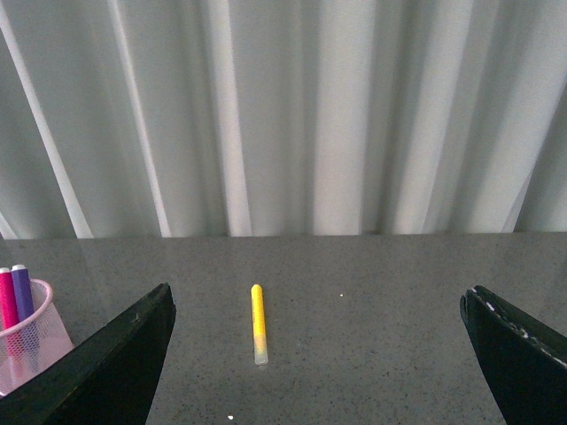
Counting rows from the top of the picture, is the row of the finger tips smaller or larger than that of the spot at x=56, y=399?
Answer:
smaller
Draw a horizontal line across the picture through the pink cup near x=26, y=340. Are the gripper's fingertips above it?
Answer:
yes
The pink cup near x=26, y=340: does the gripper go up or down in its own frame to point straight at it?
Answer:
down
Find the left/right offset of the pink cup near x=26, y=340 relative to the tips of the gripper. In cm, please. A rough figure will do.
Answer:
left 26
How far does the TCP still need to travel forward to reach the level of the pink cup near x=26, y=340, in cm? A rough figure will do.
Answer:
16
